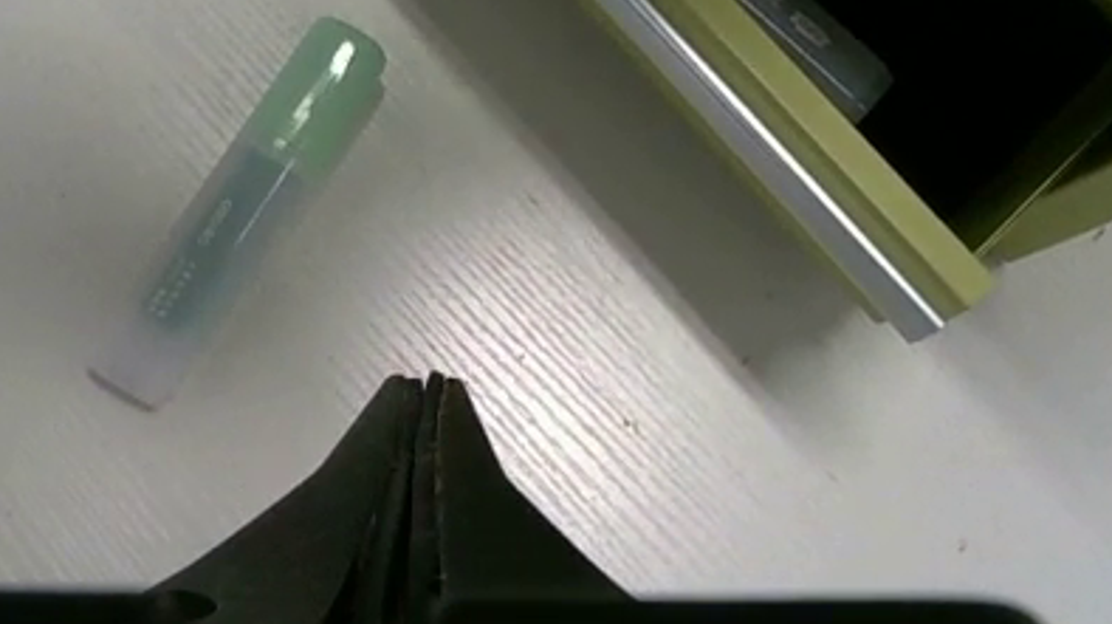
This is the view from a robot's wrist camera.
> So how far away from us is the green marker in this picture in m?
0.305 metres
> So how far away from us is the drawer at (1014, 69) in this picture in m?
0.329 metres
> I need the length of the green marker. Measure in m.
0.117 metres
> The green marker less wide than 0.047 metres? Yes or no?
Yes
